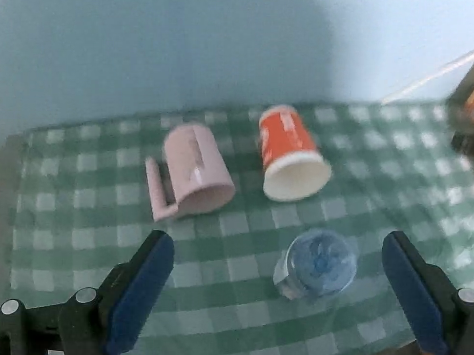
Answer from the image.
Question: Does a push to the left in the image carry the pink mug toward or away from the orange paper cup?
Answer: away from

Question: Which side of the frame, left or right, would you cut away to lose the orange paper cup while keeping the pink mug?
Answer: right

